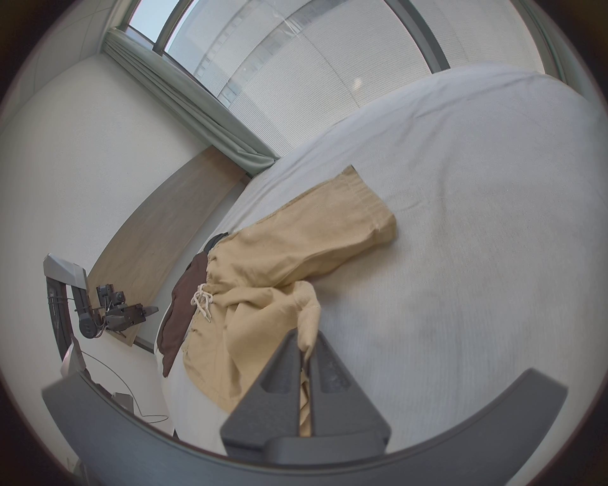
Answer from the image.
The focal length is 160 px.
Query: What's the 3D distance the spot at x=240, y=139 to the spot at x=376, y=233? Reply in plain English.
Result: The actual distance between the spot at x=240, y=139 and the spot at x=376, y=233 is close to 133.3 centimetres.
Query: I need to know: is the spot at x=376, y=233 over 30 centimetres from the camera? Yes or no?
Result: No
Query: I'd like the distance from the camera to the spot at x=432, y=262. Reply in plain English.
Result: The camera depth at the spot at x=432, y=262 is 11.8 centimetres.
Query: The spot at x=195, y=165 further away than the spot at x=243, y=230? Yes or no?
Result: Yes
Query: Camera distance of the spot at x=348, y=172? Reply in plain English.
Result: The camera sees the spot at x=348, y=172 at a depth of 30.5 centimetres.
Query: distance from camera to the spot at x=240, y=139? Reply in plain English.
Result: The distance between the lens and the spot at x=240, y=139 is 107.5 centimetres.
